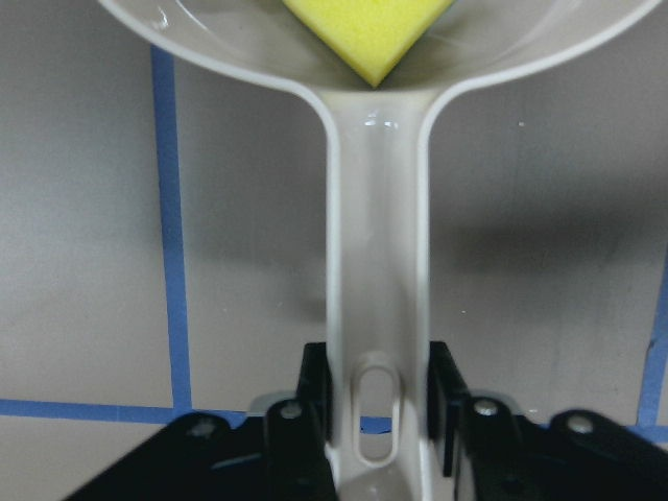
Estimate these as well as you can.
Which of the spot at pixel column 587, row 29 and the spot at pixel column 471, row 292 is the camera farther from?
Answer:
The spot at pixel column 471, row 292.
How far does the spot at pixel column 367, row 398 lie from the point of view of this shot, in cm?
Answer:
24.0 centimetres.
Could you work out the distance between the spot at pixel column 249, row 354 and the spot at pixel column 71, row 403, in cm?
Answer:
10.1 centimetres.
How far apart are the spot at pixel column 431, row 138 and the spot at pixel column 367, row 398 in real space, point to point, in cm?
Answer:
12.8 centimetres.
